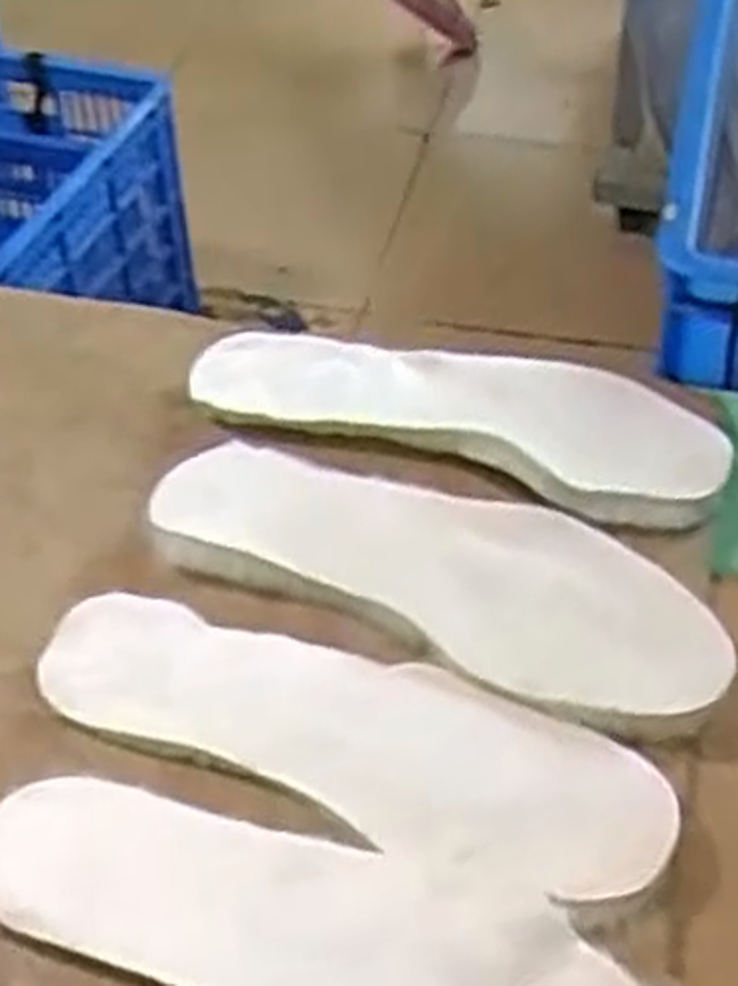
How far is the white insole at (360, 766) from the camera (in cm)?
58.3
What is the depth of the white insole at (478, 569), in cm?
64.5
